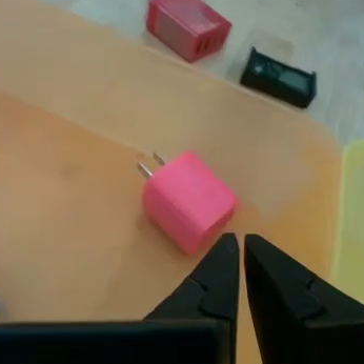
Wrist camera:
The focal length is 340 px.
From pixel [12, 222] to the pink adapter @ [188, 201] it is 8.9 centimetres.
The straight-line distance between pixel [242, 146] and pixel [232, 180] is 3.2 centimetres.
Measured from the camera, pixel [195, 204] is 16.4 centimetres away.
